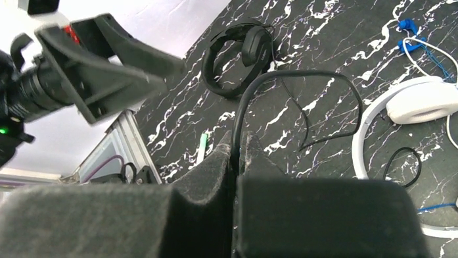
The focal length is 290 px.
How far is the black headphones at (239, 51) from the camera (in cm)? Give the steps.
Physical size: about 17.8 cm
Edge pixels: (208, 89), (262, 24)
Apparent size = sqrt((262 - 208)^2 + (89 - 24)^2) = 85 px
Distance from the camera = focal length * physical size / apparent size = 290 * 17.8 / 85 = 60.7 cm
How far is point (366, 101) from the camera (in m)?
0.472
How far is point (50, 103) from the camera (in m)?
0.318
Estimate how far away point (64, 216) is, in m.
0.031
